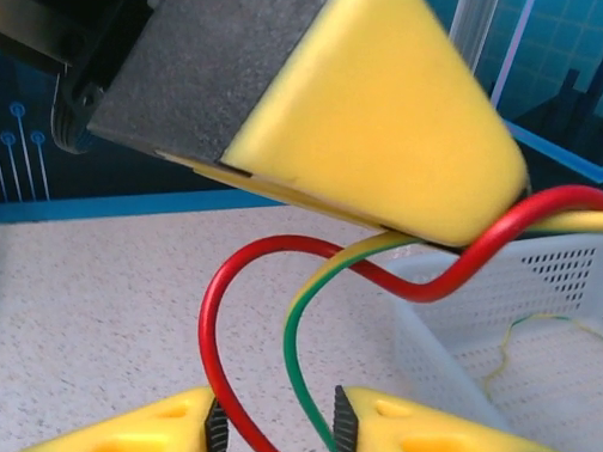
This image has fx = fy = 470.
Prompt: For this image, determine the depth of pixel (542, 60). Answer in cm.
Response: Approx. 65.6 centimeters.

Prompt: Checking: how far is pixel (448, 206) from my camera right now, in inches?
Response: Approx. 2.6 inches.

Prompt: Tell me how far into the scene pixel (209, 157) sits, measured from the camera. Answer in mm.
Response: Approx. 66 millimeters.

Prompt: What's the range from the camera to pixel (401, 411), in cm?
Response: Approx. 7.9 centimeters.

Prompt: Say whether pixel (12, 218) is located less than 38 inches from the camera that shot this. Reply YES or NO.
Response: YES.

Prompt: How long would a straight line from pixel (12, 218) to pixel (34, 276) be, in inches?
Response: Approx. 5.9 inches.

